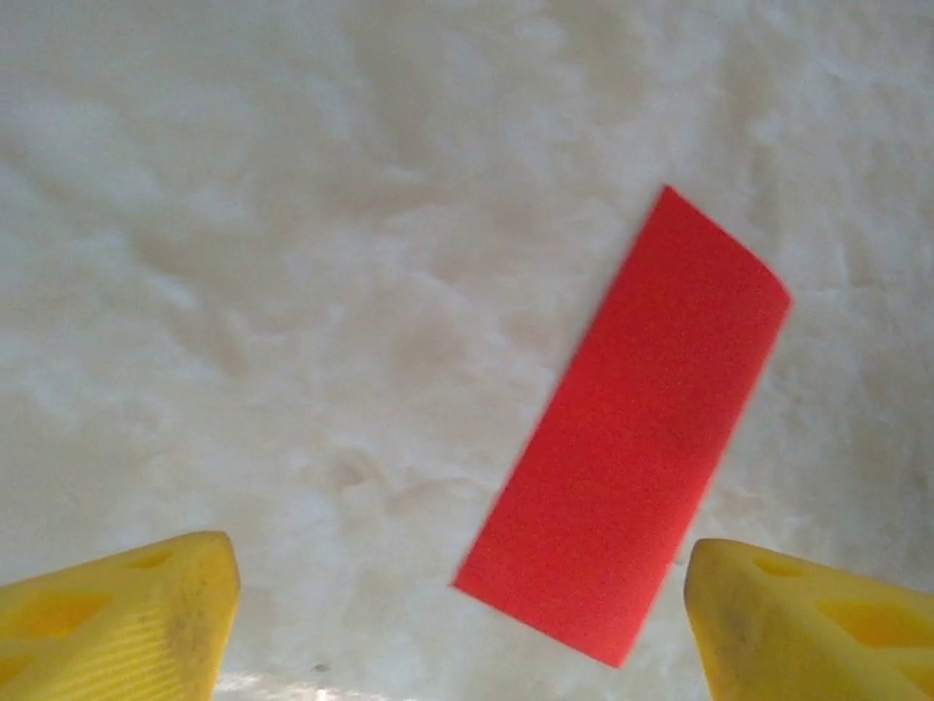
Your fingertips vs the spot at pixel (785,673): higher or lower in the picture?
Higher
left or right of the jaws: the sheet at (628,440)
Right
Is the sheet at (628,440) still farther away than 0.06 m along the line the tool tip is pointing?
Yes
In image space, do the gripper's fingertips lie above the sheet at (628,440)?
No
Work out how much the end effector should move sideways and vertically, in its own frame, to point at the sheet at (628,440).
Right by 0.073 m; down by 0.073 m
